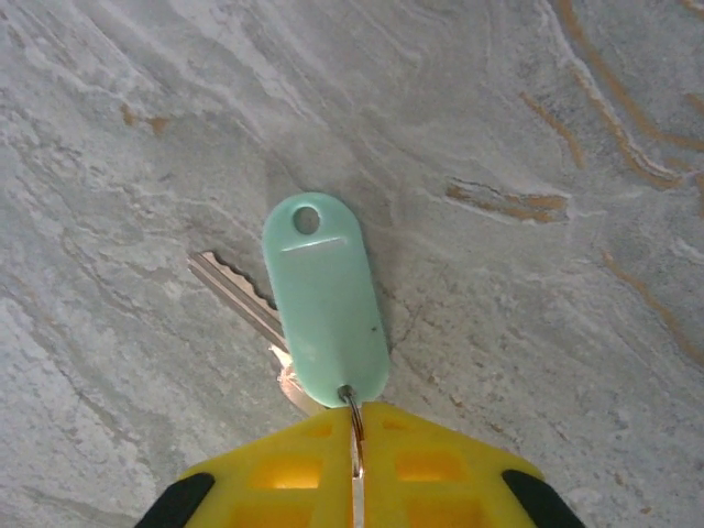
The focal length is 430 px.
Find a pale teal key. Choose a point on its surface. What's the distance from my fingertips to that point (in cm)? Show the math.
Where the fingertips would meet: at (358, 427), depth ~ 9.3 cm
Pale teal key: at (311, 241), depth ~ 9.1 cm
Forward = object depth - fingertip depth = 9.1 - 9.3 = -0.2 cm
Right of the fingertips ~ -1.0 cm
Down from the fingertips ~ -4.0 cm
Total distance = sqrt(forward**2 + right**2 + down**2) = sqrt((-0.2)**2 + (-1.0)**2 + (-4.0)**2) = 4.1 cm
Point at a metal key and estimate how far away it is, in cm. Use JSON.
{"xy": [226, 283], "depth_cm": 10.1}
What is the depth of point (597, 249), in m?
0.085
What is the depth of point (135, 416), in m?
0.114
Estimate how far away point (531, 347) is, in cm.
9.2
